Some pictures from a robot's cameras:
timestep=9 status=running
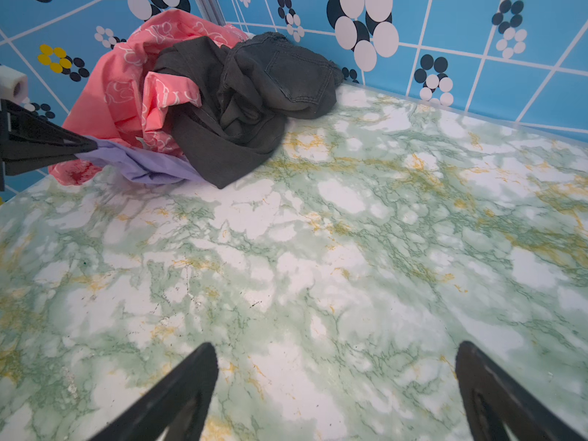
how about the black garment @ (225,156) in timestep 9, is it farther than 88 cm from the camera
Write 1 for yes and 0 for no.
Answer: 0
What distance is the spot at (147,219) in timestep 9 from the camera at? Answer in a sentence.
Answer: The spot at (147,219) in timestep 9 has a depth from the camera of 43.5 cm.
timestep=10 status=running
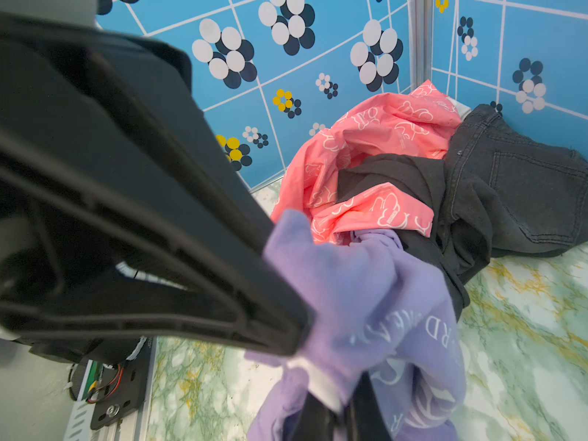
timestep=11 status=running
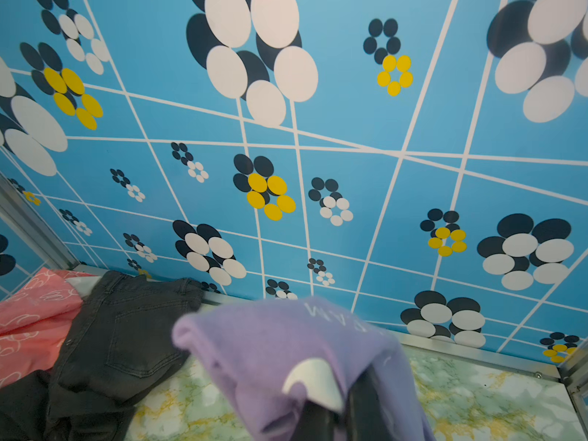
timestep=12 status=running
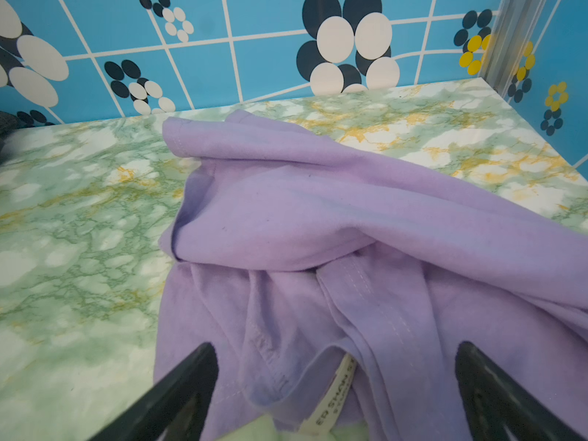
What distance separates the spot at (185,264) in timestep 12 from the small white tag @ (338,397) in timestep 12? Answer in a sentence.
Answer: The spot at (185,264) in timestep 12 and the small white tag @ (338,397) in timestep 12 are 15.8 cm apart.
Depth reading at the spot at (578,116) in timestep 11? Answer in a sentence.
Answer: In camera coordinates, the spot at (578,116) in timestep 11 has a depth of 20.3 cm.
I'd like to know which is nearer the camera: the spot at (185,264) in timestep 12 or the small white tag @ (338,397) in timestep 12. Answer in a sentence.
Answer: For the spot at (185,264) in timestep 12 versus the small white tag @ (338,397) in timestep 12, closer to the camera is the small white tag @ (338,397) in timestep 12.
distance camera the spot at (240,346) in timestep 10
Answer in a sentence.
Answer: Measured from the camera, the spot at (240,346) in timestep 10 is 6.8 cm away.
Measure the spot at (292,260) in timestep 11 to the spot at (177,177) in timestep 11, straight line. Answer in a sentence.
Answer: The direct distance between the spot at (292,260) in timestep 11 and the spot at (177,177) in timestep 11 works out to 24.7 cm.
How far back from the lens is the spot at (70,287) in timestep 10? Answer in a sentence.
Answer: Relative to the camera, the spot at (70,287) in timestep 10 sits at a depth of 7.8 cm.
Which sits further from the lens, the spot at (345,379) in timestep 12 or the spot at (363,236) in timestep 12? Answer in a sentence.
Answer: Measured from the camera, the farther of the spot at (363,236) in timestep 12 and the spot at (345,379) in timestep 12 is the spot at (363,236) in timestep 12.
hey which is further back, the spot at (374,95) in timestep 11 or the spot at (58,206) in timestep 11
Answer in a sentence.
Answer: As for the spot at (374,95) in timestep 11 and the spot at (58,206) in timestep 11, the farther away is the spot at (58,206) in timestep 11.
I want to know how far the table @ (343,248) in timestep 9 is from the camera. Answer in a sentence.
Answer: Judging by eye, the table @ (343,248) in timestep 9 is 31.0 cm from the camera.
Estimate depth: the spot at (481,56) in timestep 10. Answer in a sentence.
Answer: The distance between the lens and the spot at (481,56) in timestep 10 is 43.1 cm.
